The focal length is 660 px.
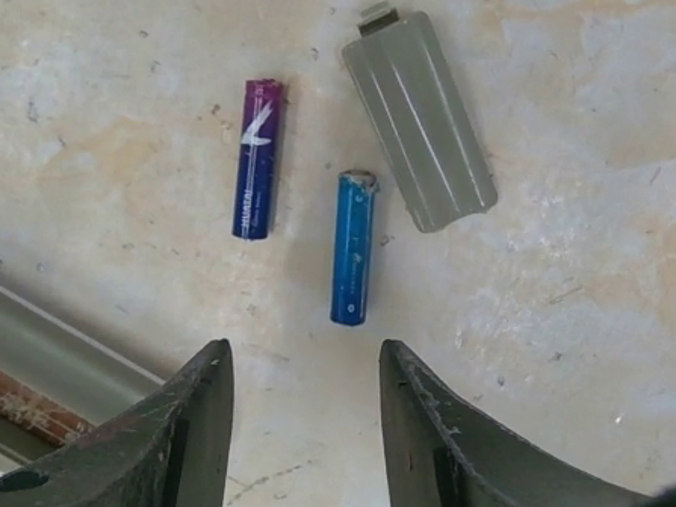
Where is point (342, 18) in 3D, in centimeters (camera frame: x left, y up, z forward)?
(-0.1, 6.3, 17.7)

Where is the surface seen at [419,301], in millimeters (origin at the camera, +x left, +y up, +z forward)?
(-24, -14, 192)

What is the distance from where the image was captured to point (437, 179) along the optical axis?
18.0 centimetres

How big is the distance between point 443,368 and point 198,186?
9.0cm

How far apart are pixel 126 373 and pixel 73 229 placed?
4.6 cm

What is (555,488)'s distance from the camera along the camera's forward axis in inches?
2.76

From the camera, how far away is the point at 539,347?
19.2 cm

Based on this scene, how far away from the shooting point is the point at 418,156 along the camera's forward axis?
178 millimetres

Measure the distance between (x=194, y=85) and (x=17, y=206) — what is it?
6.6cm

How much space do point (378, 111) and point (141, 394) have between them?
0.342ft

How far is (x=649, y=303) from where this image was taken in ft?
0.615

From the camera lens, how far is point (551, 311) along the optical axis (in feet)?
0.622

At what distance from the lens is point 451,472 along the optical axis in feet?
0.252

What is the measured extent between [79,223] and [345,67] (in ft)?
0.297

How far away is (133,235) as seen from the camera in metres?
0.193

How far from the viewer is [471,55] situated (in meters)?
0.177

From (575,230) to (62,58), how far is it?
152 mm

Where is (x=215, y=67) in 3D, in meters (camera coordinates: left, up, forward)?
(0.034, 0.052, 0.181)
